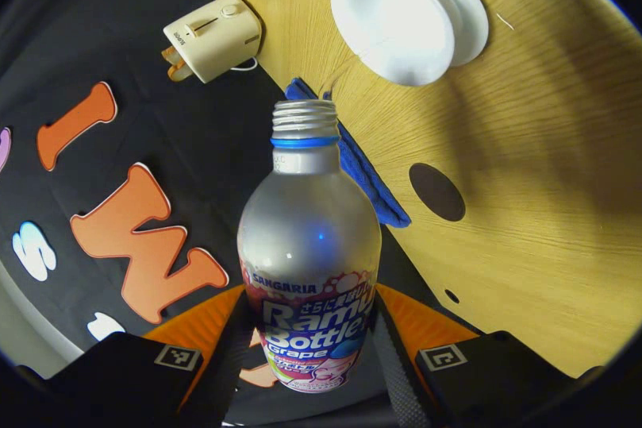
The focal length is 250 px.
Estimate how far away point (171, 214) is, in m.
0.496
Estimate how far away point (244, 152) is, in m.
0.541
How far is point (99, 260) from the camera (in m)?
0.451
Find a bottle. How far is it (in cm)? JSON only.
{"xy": [310, 253], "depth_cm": 8.7}
